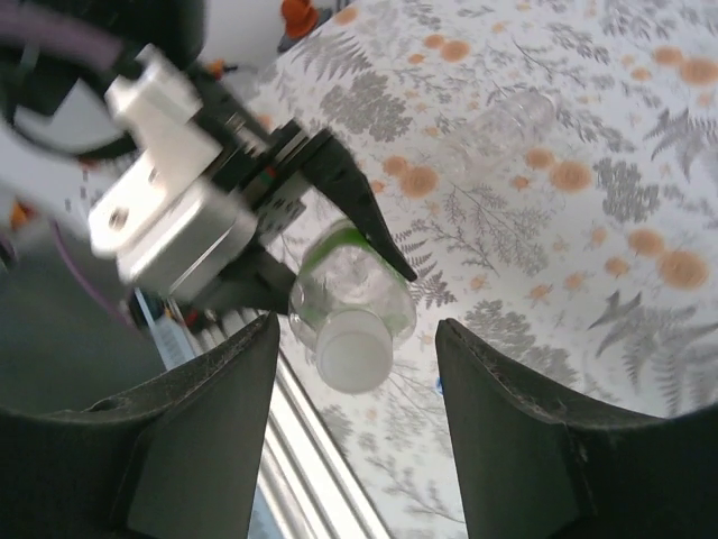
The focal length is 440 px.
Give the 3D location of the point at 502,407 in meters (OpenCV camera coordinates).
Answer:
(0.026, 0.026, 0.081)

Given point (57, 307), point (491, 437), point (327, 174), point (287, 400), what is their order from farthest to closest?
1. point (57, 307)
2. point (287, 400)
3. point (327, 174)
4. point (491, 437)

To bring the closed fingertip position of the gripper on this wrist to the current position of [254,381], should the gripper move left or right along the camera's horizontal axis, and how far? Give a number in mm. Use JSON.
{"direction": "left", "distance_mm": 26}

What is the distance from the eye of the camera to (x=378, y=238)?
0.796ft

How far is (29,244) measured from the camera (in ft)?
2.38

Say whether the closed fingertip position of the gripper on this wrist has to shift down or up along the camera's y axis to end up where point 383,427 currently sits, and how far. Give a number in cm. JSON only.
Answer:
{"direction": "down", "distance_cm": 14.1}

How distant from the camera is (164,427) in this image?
0.06 metres

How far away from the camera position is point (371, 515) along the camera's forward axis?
0.41 metres

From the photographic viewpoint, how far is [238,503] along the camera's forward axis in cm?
10.2

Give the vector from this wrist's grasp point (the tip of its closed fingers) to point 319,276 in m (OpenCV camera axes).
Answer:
(-0.020, -0.015, 0.076)

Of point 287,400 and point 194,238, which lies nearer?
point 194,238

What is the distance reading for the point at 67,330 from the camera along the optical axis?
620mm

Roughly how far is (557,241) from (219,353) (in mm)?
437

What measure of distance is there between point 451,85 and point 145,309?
51.5cm

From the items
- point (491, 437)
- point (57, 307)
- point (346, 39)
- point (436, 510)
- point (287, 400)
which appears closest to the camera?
point (491, 437)

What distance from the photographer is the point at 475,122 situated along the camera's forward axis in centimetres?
56.1

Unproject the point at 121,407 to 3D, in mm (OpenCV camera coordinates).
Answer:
(-39, 23, 72)

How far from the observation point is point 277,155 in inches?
7.57

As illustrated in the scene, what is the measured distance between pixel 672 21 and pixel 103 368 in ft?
2.76

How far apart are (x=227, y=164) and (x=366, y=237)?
11.5cm

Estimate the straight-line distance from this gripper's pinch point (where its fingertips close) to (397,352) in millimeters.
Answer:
330

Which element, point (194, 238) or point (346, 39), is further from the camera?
point (346, 39)

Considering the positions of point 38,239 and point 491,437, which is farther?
point 38,239

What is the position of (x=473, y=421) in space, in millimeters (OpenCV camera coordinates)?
(26, 35, 101)

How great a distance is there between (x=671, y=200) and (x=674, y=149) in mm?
64

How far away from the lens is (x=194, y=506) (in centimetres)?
7.7

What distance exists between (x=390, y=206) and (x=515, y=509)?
0.49 m
